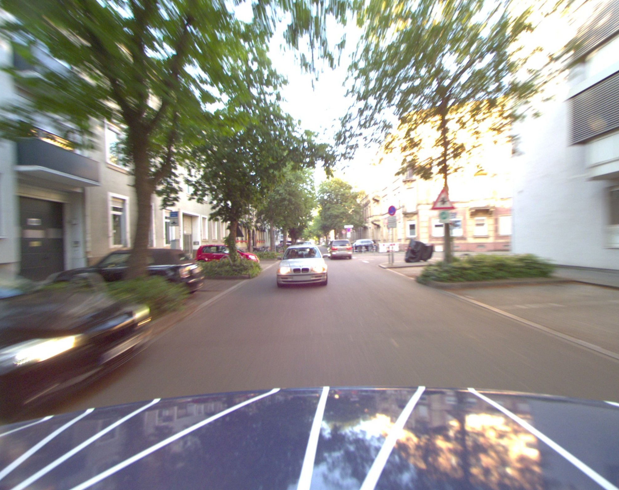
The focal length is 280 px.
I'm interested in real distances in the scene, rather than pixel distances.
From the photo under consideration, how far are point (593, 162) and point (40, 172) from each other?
17879mm

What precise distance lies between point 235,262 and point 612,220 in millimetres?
14593

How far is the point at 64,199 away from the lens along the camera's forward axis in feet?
39.6

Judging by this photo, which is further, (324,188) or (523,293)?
(324,188)

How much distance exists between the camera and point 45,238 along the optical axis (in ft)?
37.3

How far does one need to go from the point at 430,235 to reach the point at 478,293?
2263 cm

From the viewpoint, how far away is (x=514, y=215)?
13.8 metres

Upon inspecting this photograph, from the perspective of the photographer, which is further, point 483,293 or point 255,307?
point 483,293

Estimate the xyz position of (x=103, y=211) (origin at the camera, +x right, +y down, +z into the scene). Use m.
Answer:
(-9.33, -1.49, 13.50)

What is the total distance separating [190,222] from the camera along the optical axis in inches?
947

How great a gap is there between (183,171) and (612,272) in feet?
45.3

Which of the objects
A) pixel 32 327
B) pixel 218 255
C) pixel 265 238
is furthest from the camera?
pixel 265 238

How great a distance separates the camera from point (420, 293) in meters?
8.43

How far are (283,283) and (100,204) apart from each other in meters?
9.98

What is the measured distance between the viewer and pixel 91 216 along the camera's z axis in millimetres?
12747

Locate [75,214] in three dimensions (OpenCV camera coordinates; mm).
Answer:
(-9543, -1239, 12186)

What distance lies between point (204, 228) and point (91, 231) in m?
12.9

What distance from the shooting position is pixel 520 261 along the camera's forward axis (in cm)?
902

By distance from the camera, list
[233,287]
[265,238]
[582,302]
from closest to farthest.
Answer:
[582,302] < [233,287] < [265,238]

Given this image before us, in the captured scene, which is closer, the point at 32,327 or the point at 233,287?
the point at 32,327

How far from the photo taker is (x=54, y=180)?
1053 centimetres

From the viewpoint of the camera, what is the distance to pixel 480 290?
8.21 meters

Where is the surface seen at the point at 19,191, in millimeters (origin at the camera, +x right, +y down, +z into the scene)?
(-9896, -1818, 10330)
